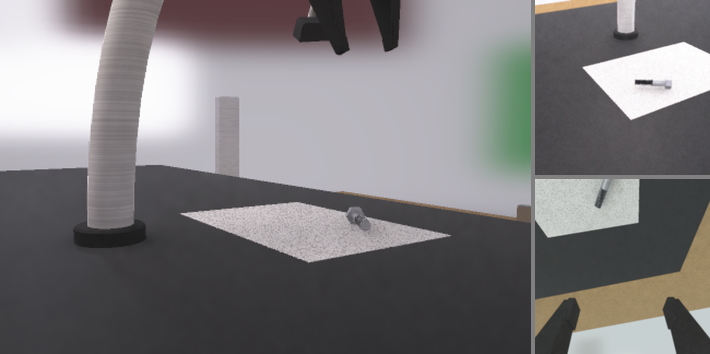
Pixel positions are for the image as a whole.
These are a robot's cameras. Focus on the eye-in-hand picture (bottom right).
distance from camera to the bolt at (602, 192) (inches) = 10
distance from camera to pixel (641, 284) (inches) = 89
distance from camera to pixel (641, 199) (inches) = 12
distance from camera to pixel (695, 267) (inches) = 81
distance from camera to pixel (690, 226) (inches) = 15
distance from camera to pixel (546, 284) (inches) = 21
